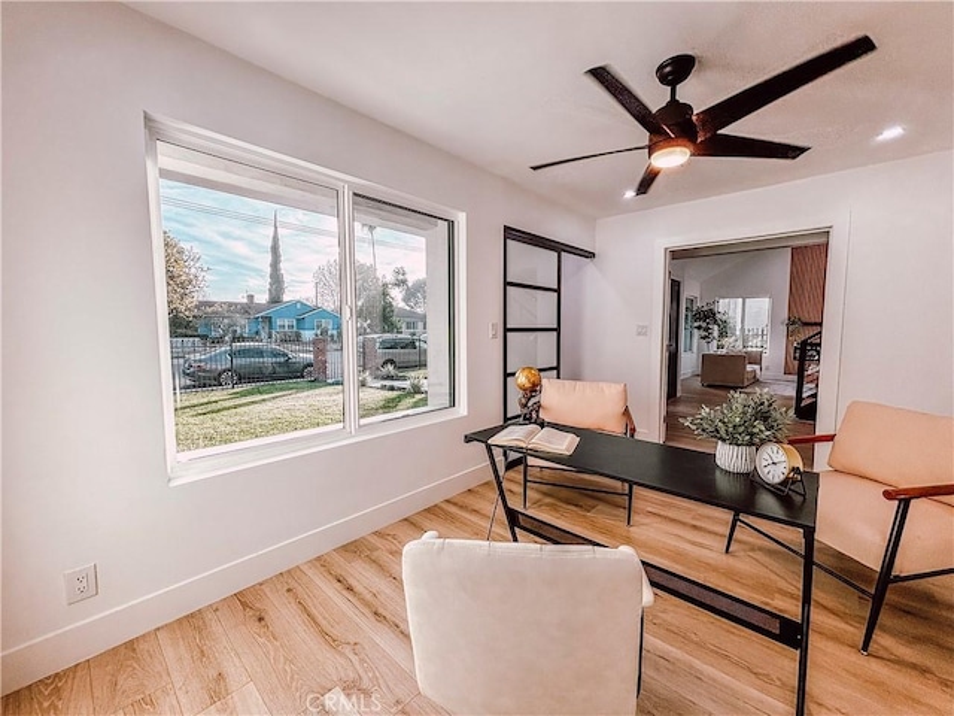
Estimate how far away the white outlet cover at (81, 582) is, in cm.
158.8
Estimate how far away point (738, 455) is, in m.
1.68
